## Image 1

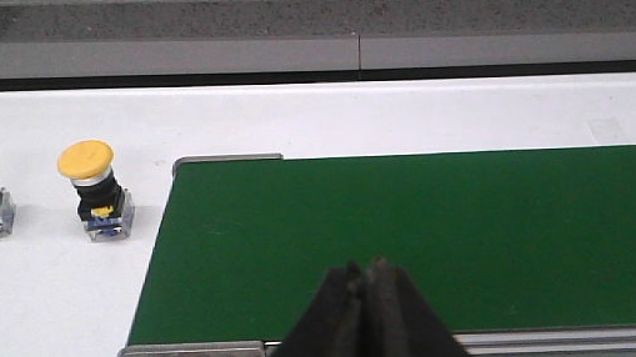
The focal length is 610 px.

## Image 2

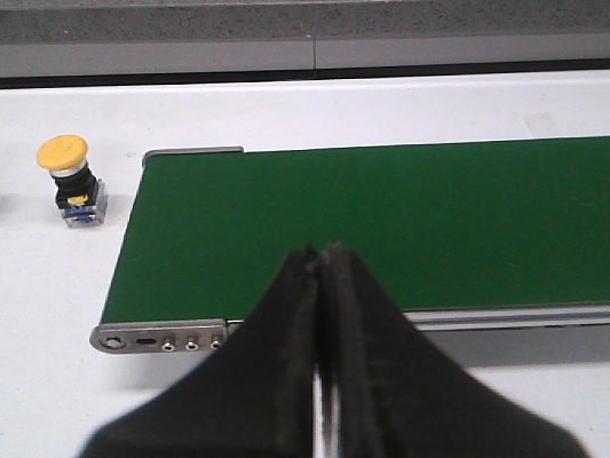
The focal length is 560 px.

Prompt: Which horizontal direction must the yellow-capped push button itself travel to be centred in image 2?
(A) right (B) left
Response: (A) right

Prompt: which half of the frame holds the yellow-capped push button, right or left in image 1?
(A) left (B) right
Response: (A) left

